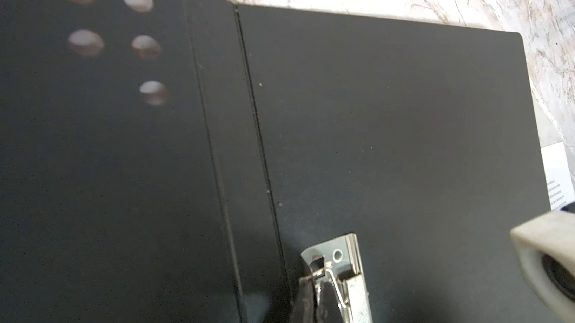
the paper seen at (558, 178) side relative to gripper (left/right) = right
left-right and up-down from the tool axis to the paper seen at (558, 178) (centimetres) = right 27.1, down 4.3
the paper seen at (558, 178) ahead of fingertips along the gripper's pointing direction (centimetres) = 16.4
